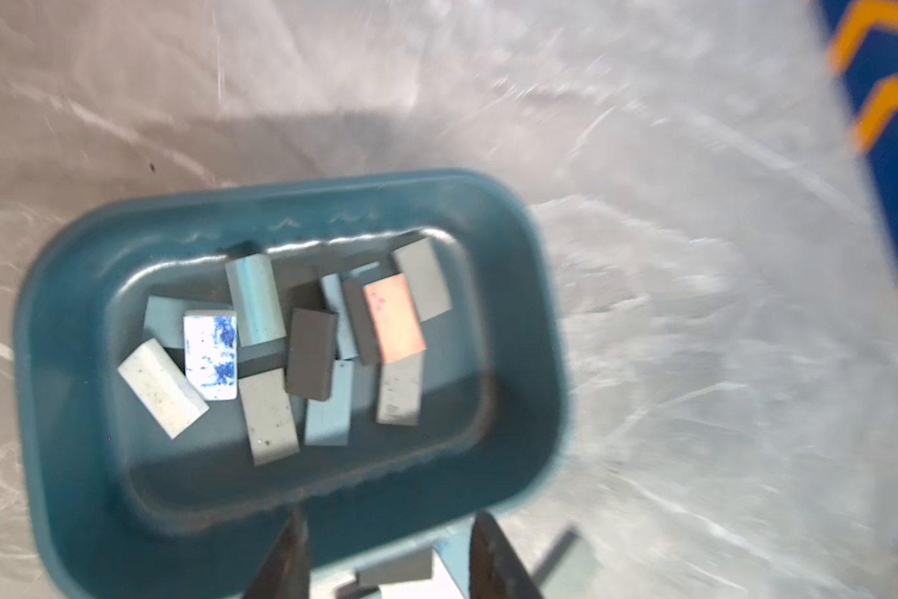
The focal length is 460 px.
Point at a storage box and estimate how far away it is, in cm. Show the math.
Position in the image: (70, 386)
Edge pixels: (20, 430), (564, 363)
Apparent size = √((564 - 20)² + (430 - 363)²) = 548 px
Real size ≈ 24.4 cm
Depth = focal length × real size / apparent size = 460 × 24.4 / 548 = 20.5 cm
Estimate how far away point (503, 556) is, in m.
0.080
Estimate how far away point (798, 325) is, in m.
0.386
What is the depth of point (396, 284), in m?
0.267
